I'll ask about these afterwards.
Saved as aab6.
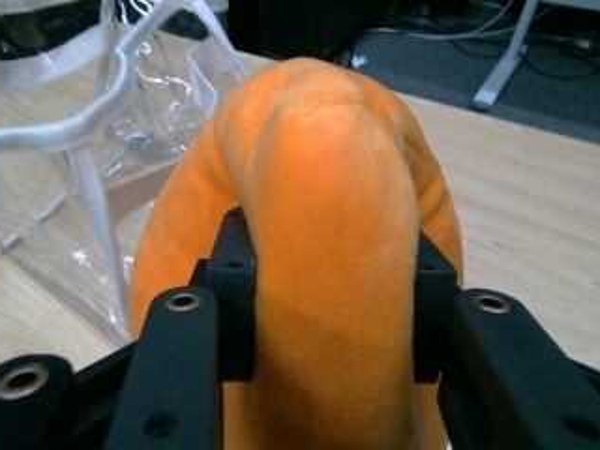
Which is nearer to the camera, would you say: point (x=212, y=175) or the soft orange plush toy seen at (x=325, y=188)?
The nearer one is the soft orange plush toy seen at (x=325, y=188).
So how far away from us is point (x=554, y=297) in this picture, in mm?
Its depth is about 317 mm.
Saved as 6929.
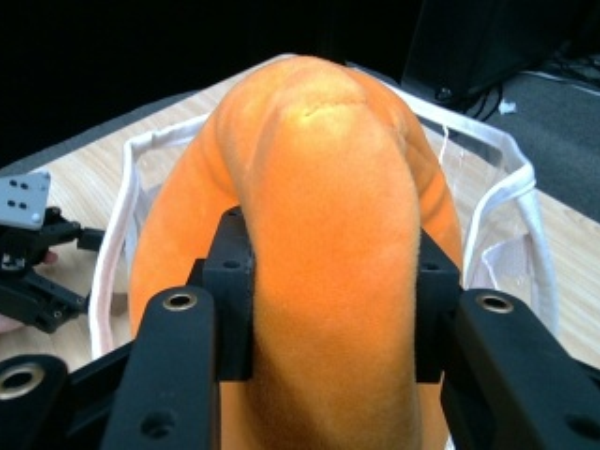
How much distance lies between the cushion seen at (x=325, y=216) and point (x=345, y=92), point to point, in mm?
About 24 mm, straight-line.
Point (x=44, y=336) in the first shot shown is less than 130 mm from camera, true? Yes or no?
no
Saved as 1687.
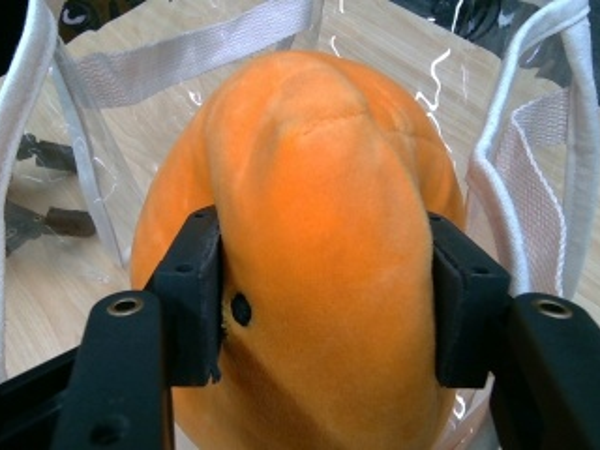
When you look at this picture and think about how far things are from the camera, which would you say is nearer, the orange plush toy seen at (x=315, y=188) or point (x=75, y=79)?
The orange plush toy seen at (x=315, y=188), it seems.
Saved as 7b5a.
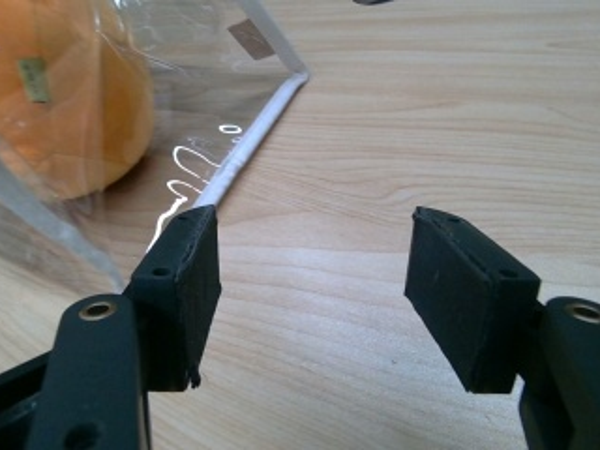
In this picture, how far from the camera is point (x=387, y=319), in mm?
Roughly 162 mm.
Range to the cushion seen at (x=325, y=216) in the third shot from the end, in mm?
71 mm.
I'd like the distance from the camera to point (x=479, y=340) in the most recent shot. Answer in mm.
It's 77 mm away.
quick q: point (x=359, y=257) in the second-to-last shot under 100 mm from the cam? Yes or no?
yes
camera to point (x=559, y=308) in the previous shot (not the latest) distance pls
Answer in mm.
It's about 72 mm away.
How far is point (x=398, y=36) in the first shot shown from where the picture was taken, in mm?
Close to 1834 mm.
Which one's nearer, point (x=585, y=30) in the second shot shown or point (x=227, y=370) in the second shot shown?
Point (x=227, y=370) in the second shot shown is nearer.
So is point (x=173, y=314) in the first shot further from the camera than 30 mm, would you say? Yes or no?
yes
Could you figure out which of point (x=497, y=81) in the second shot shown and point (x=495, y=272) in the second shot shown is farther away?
Farther: point (x=497, y=81) in the second shot shown
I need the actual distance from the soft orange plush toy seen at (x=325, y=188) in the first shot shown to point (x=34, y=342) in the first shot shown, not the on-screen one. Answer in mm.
~339 mm
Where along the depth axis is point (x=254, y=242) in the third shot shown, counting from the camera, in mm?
It's 80 mm away.
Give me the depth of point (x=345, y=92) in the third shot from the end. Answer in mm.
Roughly 76 mm.
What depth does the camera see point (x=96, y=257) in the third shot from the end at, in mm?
Looks like 397 mm.
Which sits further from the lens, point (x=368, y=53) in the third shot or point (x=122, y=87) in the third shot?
Probably point (x=368, y=53) in the third shot.
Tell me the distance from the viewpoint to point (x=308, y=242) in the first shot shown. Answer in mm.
Depth: 72 mm.
